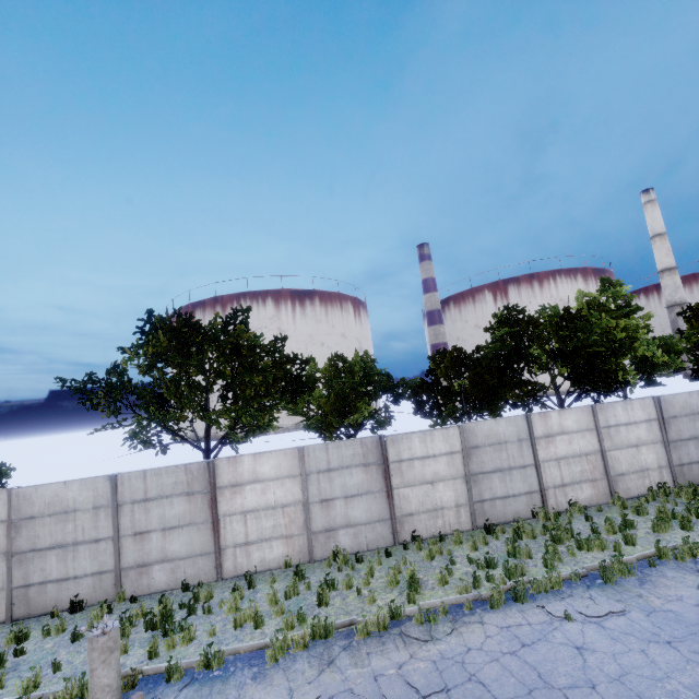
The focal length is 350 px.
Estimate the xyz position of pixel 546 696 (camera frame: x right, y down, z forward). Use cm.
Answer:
(320, 563, 568)

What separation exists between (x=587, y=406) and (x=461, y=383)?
6.83 metres

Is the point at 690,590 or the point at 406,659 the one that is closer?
the point at 406,659

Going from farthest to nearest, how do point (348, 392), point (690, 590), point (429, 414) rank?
point (429, 414) → point (348, 392) → point (690, 590)

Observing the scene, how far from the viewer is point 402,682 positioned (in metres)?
6.26

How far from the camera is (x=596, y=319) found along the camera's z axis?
1664 centimetres

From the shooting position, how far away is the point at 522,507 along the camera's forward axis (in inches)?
506

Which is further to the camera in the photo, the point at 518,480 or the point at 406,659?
the point at 518,480

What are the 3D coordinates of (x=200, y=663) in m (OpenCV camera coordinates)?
(-3.08, 6.49, 7.23)

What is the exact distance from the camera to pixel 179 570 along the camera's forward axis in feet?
35.7

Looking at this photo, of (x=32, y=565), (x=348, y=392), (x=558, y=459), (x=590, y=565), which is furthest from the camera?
(x=348, y=392)

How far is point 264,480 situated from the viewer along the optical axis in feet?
38.3

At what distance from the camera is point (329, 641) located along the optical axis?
7.61 metres

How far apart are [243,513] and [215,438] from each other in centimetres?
6723

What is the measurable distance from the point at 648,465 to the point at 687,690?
10703mm

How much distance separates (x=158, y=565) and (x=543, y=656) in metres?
10.5

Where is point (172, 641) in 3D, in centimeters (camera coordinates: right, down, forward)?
(-406, 668, 800)

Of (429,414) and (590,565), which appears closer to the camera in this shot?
(590,565)

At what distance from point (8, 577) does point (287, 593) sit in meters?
8.29

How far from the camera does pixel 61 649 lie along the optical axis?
8.52 m

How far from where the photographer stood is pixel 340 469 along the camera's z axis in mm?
12102

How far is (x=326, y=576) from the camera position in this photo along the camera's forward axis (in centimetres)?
966

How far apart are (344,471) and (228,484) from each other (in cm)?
385
